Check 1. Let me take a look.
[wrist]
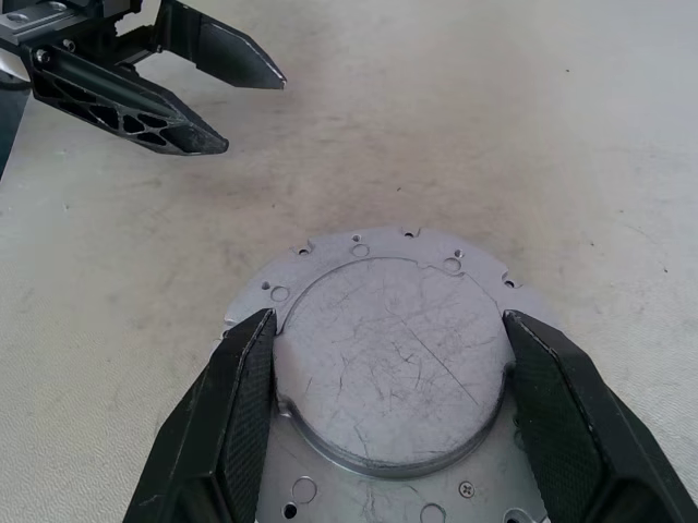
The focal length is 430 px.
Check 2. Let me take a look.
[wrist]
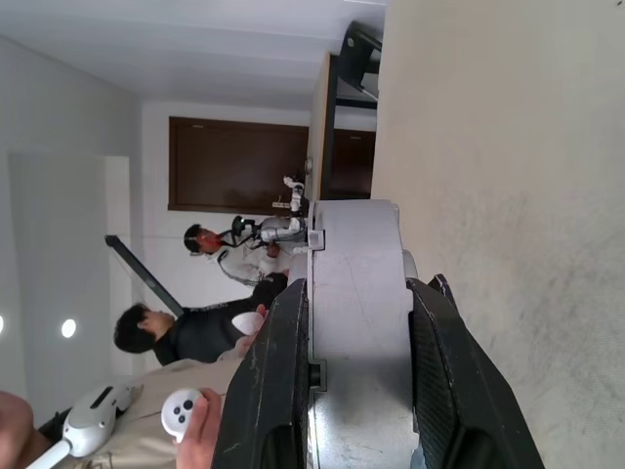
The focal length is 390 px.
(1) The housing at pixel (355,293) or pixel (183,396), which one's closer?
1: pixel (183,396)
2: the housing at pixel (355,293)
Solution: 2
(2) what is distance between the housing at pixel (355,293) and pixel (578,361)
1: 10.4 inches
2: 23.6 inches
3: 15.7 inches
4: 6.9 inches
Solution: 4
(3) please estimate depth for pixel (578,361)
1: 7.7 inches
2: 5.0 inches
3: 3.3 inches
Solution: 1
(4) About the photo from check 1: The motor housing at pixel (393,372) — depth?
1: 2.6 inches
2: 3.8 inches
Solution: 2
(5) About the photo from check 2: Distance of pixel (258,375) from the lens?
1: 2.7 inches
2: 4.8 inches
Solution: 1
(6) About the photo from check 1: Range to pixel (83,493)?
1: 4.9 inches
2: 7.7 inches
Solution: 1
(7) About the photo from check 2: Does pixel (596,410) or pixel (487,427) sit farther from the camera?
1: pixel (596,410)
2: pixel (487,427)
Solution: 1
